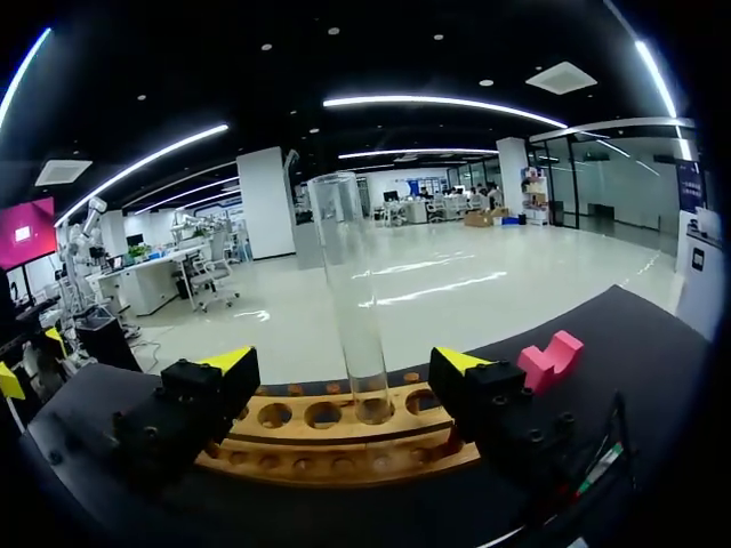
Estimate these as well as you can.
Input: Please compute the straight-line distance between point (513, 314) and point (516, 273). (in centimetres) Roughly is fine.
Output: 108 cm
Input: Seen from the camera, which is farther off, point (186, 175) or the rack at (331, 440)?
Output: point (186, 175)
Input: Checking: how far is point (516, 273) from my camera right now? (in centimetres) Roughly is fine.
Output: 251 cm
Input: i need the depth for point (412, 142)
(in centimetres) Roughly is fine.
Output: 510 cm
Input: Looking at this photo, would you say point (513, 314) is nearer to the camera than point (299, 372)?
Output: no
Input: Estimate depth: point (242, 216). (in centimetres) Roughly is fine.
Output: 504 cm
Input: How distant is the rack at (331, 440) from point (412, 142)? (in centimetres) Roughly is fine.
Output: 604 cm
